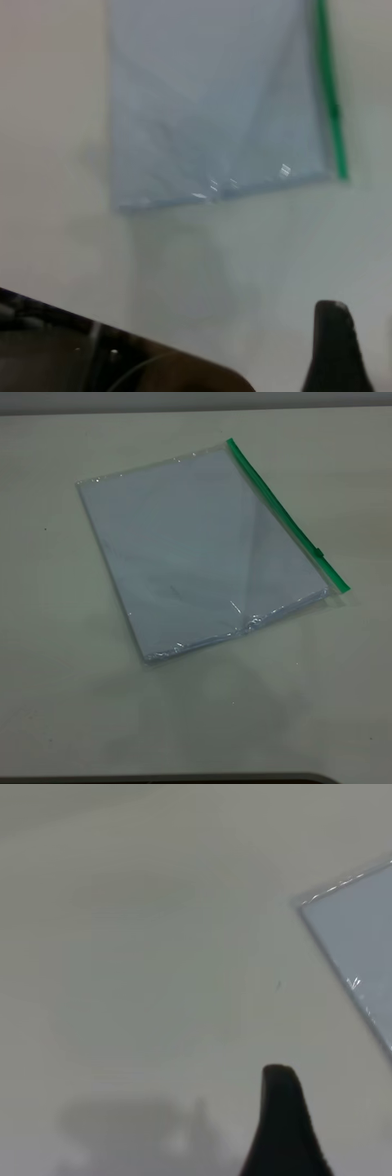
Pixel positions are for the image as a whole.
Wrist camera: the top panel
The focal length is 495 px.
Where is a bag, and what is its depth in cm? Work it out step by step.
Position in the image: (216, 106)
Opposite edges: (111, 106), (322, 102)
Size in the image = √((322 − 111)² + (106 − 102)²) = 211 px
True size ≈ 21.8 cm
Distance from the camera = focal length × true size / size in the image = 495 × 21.8 / 211 = 51.1 cm
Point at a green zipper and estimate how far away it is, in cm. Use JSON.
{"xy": [327, 90], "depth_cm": 45.8}
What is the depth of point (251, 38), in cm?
48.9
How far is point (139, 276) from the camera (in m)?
0.47
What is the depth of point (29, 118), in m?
0.55
